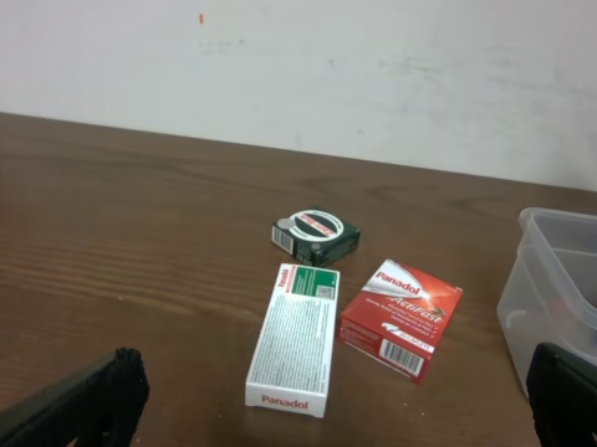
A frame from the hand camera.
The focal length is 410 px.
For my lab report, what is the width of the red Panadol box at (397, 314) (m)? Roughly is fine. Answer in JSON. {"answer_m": 0.07}
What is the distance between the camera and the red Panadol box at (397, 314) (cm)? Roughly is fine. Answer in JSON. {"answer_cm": 30}
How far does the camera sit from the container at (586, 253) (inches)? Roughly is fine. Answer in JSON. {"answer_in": 13}
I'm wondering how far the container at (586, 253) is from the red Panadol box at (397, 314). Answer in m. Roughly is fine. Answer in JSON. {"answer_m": 0.17}
